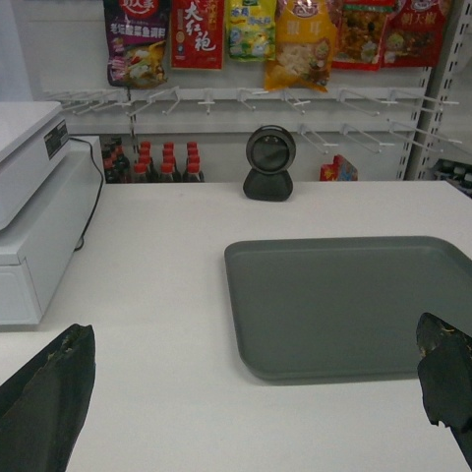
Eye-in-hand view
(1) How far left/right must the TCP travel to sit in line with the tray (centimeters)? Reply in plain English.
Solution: The left/right displacement of the tray relative to the tool tip is 12.9 centimetres right.
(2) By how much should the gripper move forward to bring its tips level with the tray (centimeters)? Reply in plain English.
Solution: In the gripper's forward direction, the gap from the tips to the tray measures 29.7 centimetres.
